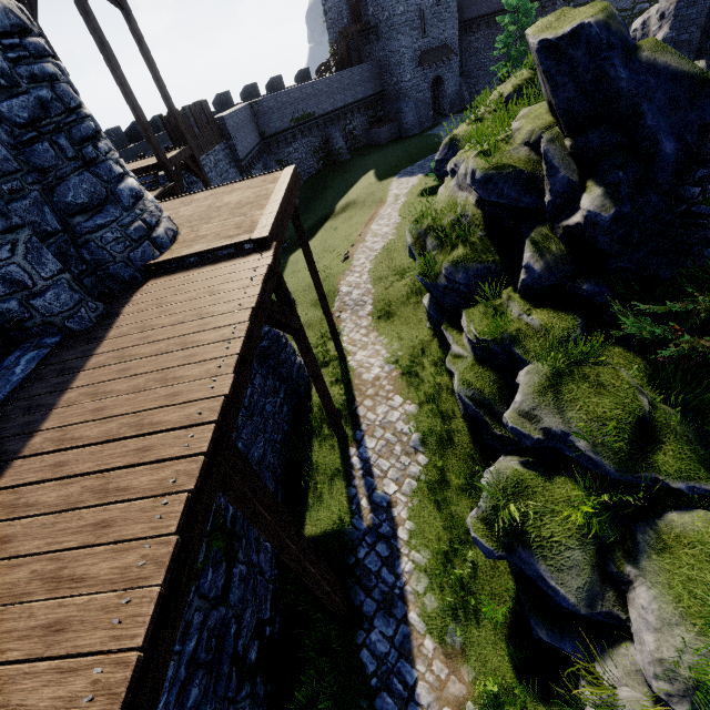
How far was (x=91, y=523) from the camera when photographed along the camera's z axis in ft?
8.71

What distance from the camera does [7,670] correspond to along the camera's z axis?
202cm

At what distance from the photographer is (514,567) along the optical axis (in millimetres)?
6047

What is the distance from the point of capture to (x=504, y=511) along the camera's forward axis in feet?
19.3

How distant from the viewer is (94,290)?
5.82 m

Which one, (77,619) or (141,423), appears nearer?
(77,619)

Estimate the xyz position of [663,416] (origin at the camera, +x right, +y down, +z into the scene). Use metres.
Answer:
(4.77, 0.95, 5.48)

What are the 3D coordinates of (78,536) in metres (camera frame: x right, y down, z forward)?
(-2.02, 1.32, 2.59)

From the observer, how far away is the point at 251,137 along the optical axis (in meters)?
27.1

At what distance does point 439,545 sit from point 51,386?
7.20 metres

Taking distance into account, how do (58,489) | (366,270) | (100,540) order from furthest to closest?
(366,270) → (58,489) → (100,540)

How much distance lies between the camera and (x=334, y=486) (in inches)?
353

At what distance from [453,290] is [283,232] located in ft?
14.9

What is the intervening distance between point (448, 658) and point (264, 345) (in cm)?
776

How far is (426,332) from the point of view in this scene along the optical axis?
11.9 meters

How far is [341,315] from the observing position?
15.0 m

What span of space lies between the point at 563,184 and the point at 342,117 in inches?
1389

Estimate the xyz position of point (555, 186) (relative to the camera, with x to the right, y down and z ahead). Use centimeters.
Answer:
(414, -347, 734)

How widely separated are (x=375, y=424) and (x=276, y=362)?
3.32 metres

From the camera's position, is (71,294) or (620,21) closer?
(71,294)

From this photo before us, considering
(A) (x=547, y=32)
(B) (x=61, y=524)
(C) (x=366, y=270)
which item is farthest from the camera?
(C) (x=366, y=270)

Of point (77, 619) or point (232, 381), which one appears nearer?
point (77, 619)

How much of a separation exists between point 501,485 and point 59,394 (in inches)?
245
